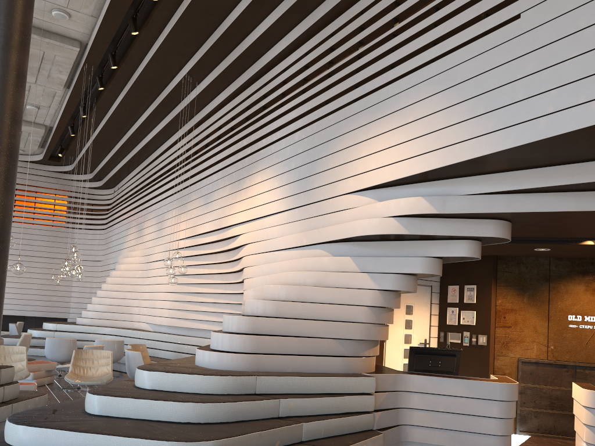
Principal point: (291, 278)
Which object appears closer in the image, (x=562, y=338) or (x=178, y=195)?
(x=562, y=338)

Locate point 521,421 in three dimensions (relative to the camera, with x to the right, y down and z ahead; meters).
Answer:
(3.25, 2.03, 7.24)

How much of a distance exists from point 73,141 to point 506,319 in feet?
40.7

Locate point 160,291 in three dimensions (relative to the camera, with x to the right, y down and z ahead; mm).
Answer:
(-2898, 297, 11343)

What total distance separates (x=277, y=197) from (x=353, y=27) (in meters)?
2.33

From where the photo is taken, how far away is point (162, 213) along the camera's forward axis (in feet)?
38.4

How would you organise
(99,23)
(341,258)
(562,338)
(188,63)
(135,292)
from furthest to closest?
(135,292)
(188,63)
(99,23)
(562,338)
(341,258)

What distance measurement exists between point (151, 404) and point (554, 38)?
4.15m

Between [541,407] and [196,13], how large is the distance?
7512 mm

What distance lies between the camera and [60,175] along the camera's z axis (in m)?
17.2

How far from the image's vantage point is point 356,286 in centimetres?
551

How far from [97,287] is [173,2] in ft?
37.7

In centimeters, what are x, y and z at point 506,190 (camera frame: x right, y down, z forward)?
(194, -79, 460)

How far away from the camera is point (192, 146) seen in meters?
10.7

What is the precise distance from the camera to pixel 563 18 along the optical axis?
372cm

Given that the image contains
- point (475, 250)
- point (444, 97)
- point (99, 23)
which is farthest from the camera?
point (99, 23)

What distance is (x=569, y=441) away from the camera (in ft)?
22.9

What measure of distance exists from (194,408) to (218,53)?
245 inches

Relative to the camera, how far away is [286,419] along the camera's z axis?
456 centimetres

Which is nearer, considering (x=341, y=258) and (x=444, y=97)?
(x=444, y=97)

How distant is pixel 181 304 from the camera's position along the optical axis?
10681mm

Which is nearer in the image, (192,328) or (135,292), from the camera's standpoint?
(192,328)

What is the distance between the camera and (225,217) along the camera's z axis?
28.3 feet
